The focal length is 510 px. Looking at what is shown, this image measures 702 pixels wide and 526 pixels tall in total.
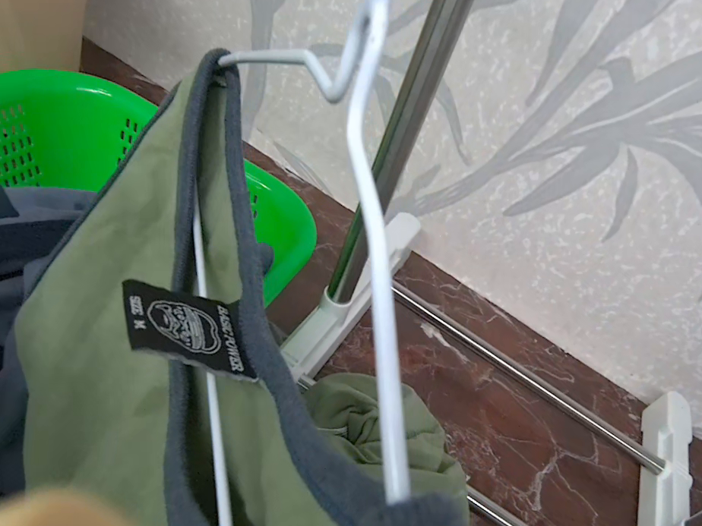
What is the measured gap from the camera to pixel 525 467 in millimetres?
455

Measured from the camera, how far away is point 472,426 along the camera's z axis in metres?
0.473

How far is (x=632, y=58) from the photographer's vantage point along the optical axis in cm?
47.9

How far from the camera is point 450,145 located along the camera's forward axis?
598 mm

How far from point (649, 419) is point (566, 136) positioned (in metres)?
0.316

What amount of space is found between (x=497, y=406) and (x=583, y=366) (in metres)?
0.161

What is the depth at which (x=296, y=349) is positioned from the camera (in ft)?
1.376

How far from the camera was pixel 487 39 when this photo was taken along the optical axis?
0.534 m

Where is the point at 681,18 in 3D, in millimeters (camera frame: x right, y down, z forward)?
(295, -200, 449)

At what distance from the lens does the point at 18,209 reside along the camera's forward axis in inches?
12.43

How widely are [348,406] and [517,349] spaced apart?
0.920 feet

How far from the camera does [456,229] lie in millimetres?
636

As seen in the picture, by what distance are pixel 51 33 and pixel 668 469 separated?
689 millimetres

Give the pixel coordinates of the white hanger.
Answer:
[378,323]

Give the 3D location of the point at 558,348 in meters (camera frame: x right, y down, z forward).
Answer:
(0.256, 0.099, 0.595)

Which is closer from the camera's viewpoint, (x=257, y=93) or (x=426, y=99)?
(x=426, y=99)

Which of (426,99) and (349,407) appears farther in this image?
(349,407)

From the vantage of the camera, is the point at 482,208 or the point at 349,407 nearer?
the point at 349,407
